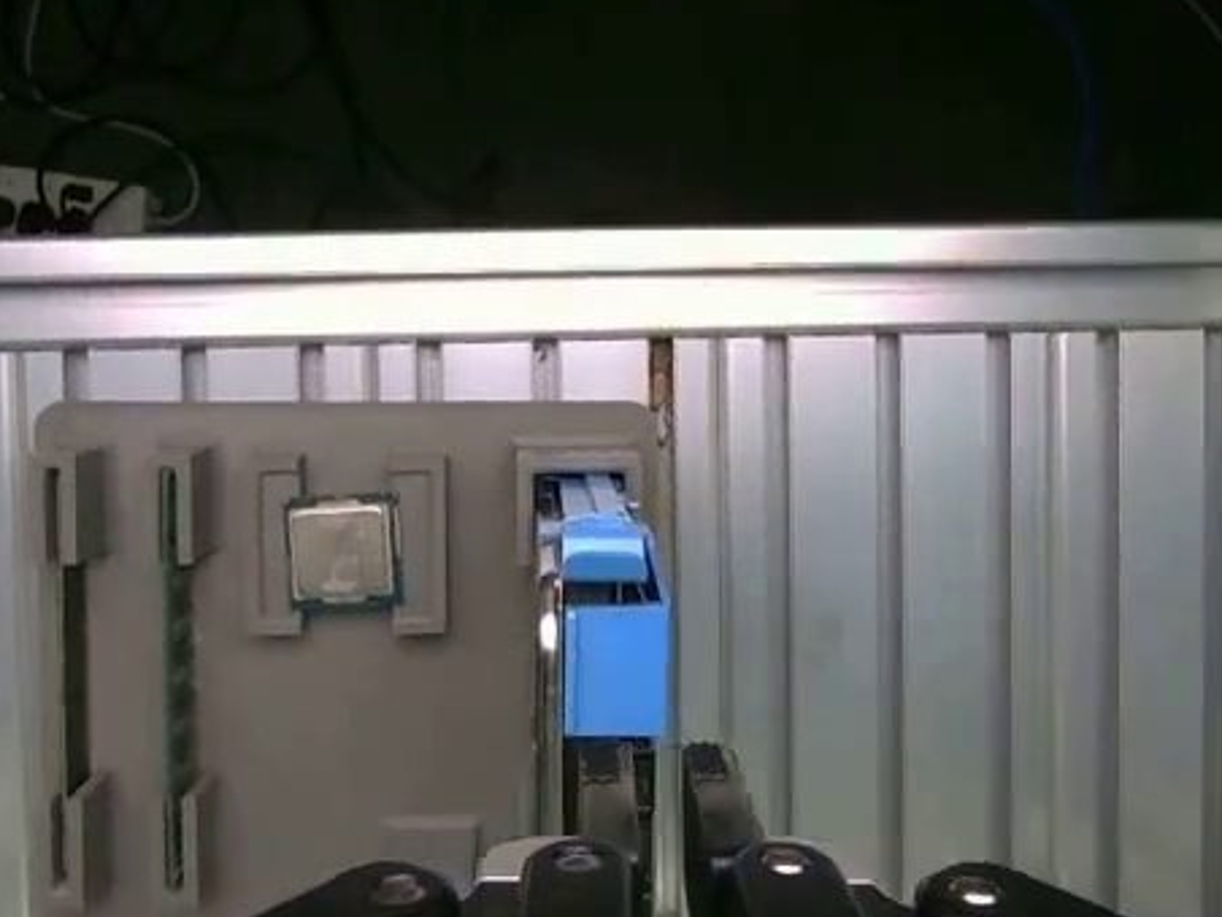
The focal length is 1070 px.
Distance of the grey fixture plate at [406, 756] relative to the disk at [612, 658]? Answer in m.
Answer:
About 0.179 metres, straight-line.
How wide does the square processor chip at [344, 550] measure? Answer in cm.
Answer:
Maybe 3.5 centimetres.
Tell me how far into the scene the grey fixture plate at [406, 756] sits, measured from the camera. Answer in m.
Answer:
About 0.362 metres.
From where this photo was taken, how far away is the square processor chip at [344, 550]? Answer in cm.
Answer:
Somewhere near 34.6 centimetres.
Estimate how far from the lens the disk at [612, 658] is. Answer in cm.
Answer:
Roughly 21.2 centimetres from the viewpoint.
